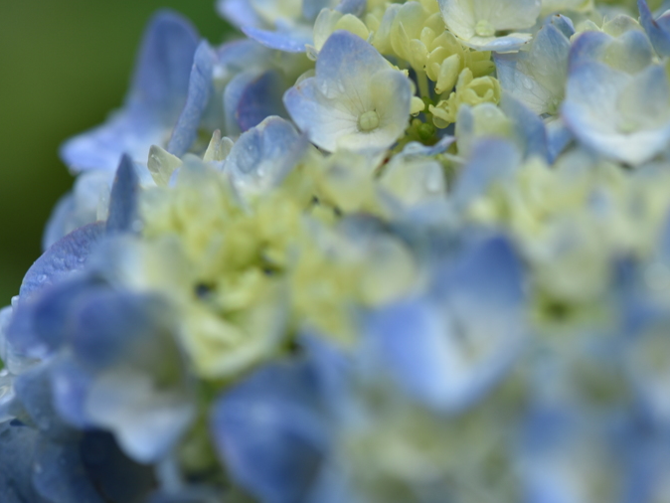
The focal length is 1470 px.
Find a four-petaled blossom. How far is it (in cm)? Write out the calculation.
Pixel: (351, 96)
Edge pixels: (288, 90), (410, 104)
Span in pixels = √((410 − 288)² + (104 − 90)²) = 123 px
Real span ≈ 1.6 cm
Depth = focal length × real span / span in pixels = 1470 × 1.6 / 123 = 19.1 cm
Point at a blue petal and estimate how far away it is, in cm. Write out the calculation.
Pixel: (454, 329)
Edge pixels: (408, 392), (512, 250)
Span in pixels = √((512 − 408)² + (392 − 250)²) = 176 px
Real span ≈ 1.9 cm
Depth = focal length × real span / span in pixels = 1470 × 1.9 / 176 = 15.9 cm
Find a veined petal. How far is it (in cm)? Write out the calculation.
Pixel: (612, 119)
Edge pixels: (567, 84), (665, 147)
Span in pixels = √((665 − 567)² + (147 − 84)²) = 117 px
Real span ≈ 1.4 cm
Depth = focal length × real span / span in pixels = 1470 × 1.4 / 117 = 17.6 cm
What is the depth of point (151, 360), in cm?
17.4
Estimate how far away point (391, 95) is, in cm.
19.3
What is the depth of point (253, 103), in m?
0.21
